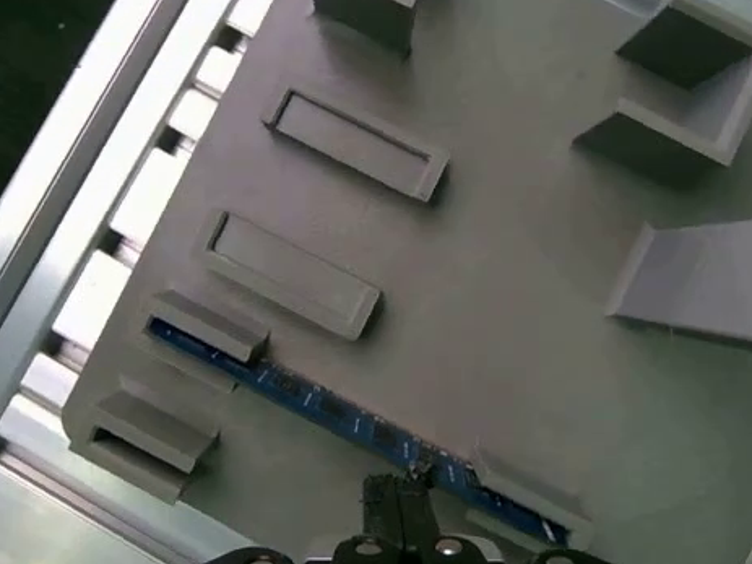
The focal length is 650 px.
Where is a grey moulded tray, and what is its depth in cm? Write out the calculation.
Location: (702, 65)
Edge pixels: (641, 173), (721, 8)
Apparent span = √((721 - 641)² + (173 - 8)²) = 183 px
Physical span ≈ 5.1 cm
Distance = focal length · physical span / apparent span = 650 · 5.1 / 183 = 18.1 cm
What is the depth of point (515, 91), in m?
0.21
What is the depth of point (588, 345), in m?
0.20
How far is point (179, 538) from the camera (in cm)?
21.1
